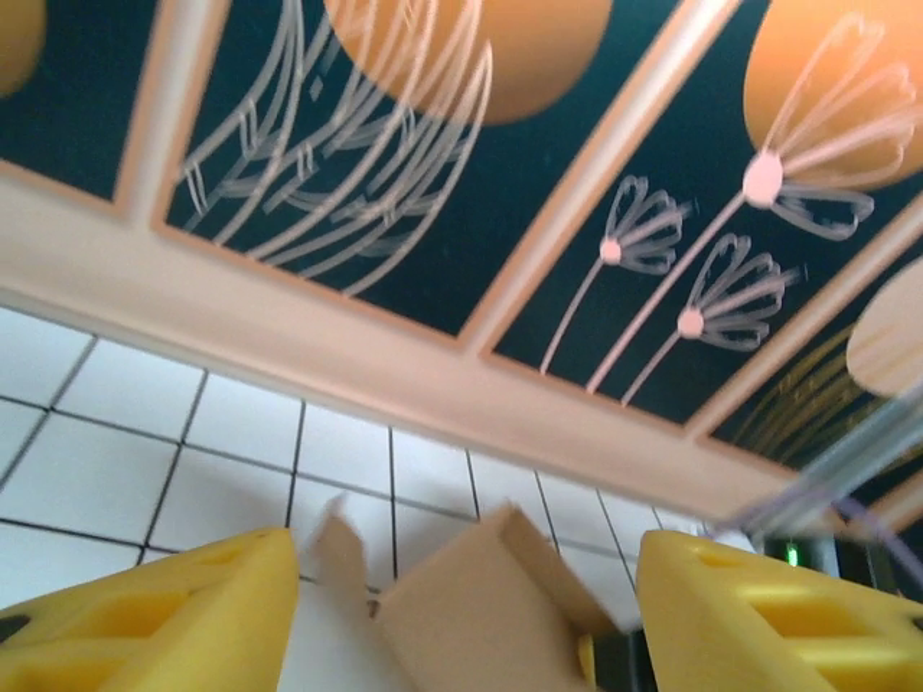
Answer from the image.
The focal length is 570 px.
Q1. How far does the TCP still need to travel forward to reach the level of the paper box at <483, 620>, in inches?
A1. 10.1

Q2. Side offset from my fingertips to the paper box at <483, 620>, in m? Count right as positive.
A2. +0.018

